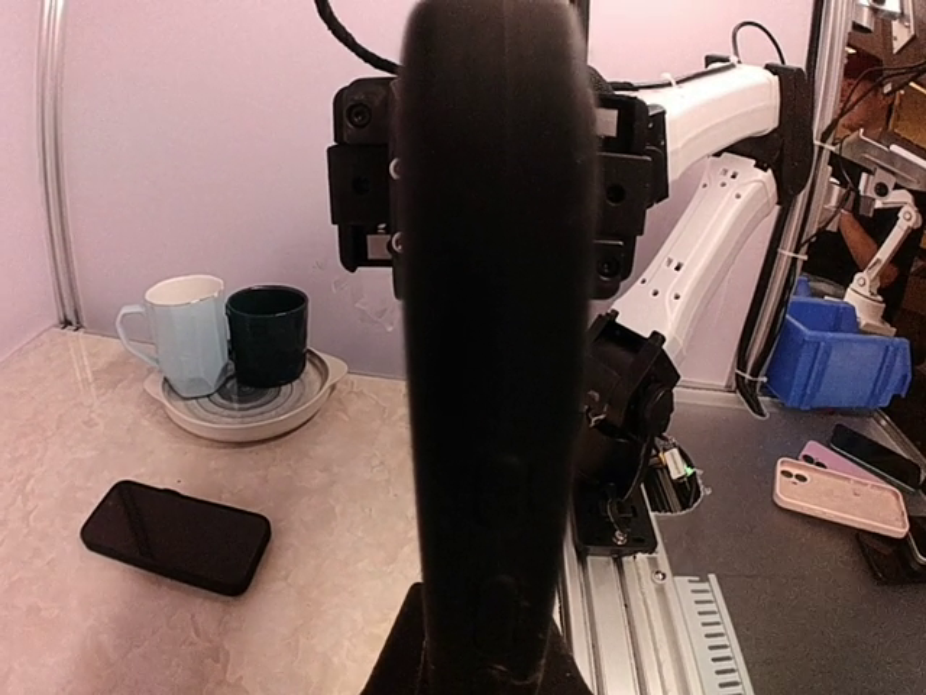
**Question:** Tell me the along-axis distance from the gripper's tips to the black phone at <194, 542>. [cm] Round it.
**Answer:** about 17 cm

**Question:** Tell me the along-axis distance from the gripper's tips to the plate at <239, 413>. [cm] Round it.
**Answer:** about 33 cm

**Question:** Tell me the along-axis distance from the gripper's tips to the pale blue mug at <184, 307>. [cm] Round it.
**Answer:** about 33 cm

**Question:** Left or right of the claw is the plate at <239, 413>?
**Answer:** left

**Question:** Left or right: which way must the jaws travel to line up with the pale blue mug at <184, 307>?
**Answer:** left

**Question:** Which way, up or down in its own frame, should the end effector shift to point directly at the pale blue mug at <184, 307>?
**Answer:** down

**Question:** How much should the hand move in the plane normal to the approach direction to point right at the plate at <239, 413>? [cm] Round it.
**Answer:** left by 22 cm, down by 18 cm

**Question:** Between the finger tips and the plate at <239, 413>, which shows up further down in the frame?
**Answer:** the finger tips

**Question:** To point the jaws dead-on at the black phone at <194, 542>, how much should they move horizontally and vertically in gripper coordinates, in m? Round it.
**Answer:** left by 0.20 m, down by 0.18 m

